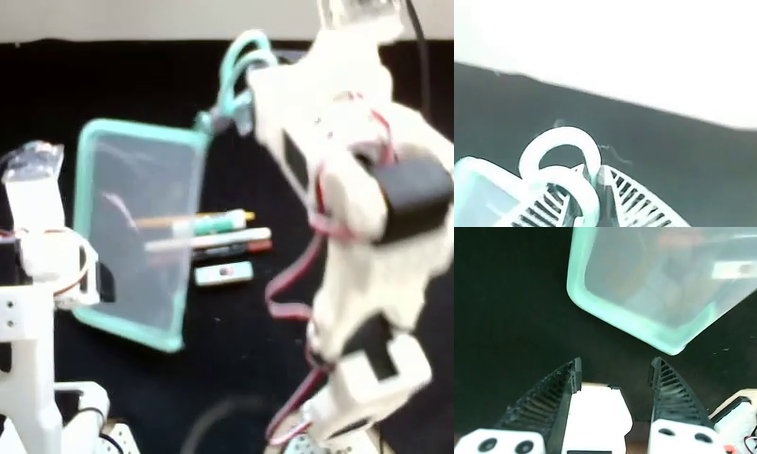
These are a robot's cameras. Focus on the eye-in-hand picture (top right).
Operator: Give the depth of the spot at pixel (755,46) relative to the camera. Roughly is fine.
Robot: Around 40 cm.
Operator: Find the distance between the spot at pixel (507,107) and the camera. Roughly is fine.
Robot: Around 54 cm.
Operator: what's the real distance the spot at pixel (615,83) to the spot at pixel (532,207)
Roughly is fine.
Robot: Around 42 cm.
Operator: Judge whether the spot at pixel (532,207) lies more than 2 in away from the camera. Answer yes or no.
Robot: Yes.
